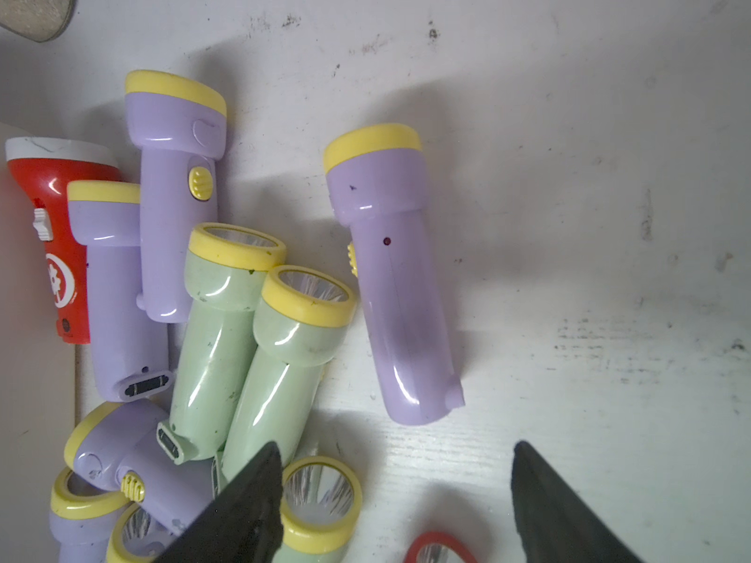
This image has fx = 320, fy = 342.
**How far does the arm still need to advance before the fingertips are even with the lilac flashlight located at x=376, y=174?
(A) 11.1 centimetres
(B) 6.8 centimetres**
B

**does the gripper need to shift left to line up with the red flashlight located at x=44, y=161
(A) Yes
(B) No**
A

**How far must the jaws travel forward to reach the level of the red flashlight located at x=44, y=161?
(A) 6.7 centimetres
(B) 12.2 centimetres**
B

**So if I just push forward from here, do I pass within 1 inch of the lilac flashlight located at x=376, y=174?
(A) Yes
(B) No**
B

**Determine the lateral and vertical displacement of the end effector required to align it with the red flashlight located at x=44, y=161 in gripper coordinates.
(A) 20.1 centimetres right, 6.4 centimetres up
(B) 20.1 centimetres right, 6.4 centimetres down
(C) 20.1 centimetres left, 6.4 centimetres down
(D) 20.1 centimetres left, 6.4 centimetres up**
D

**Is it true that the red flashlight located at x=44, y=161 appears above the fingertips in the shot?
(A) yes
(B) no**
A

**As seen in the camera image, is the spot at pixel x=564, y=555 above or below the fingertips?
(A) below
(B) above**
A

